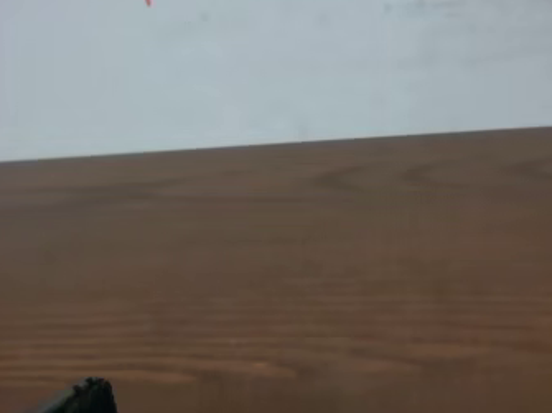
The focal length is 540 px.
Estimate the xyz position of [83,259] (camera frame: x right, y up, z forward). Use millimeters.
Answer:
(-158, -44, 474)

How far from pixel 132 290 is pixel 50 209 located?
0.187 meters

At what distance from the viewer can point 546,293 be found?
0.345m

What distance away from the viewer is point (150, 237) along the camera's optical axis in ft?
1.607

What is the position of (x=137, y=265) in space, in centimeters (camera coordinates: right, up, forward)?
(-10.9, -4.8, 45.4)

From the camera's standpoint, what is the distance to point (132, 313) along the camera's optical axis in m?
0.401

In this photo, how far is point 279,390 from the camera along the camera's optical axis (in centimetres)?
31.5

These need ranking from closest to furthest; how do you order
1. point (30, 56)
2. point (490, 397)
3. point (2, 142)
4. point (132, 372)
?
1. point (490, 397)
2. point (132, 372)
3. point (30, 56)
4. point (2, 142)

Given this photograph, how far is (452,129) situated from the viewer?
1.932ft

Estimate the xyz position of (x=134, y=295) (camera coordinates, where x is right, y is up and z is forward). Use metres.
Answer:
(-0.103, -0.067, 0.419)

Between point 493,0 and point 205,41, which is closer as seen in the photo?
point 493,0

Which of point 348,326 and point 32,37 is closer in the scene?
point 348,326

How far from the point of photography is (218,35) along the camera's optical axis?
57.9cm

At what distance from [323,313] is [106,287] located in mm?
176

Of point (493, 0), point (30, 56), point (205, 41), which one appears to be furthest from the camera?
point (30, 56)

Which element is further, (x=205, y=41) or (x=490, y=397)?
(x=205, y=41)

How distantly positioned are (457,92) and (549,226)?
21.1 cm

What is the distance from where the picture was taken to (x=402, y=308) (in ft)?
1.176

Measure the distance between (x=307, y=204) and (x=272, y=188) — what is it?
5.1 centimetres

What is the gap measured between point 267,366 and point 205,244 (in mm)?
157

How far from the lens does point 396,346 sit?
0.330 m

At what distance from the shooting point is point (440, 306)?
35.2cm

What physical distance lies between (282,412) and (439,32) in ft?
1.357
